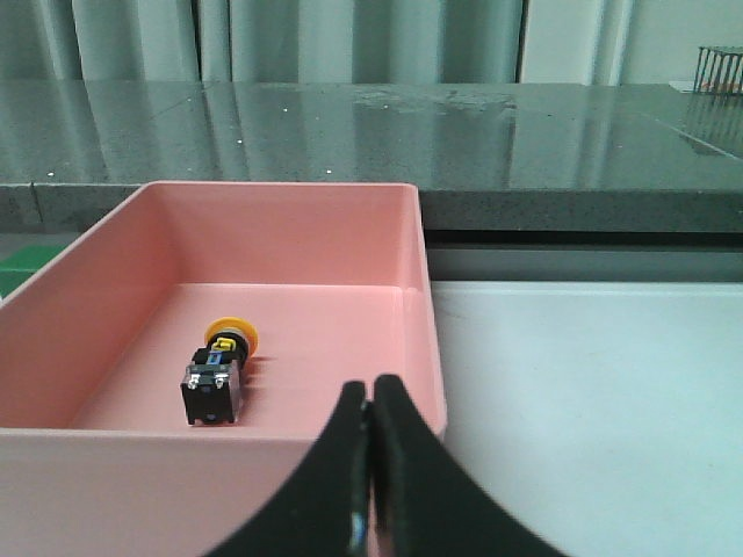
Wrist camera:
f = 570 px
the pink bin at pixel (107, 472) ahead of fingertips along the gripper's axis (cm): 9.0
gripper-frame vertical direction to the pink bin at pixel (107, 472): down
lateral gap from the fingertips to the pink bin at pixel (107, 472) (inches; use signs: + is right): -4.3
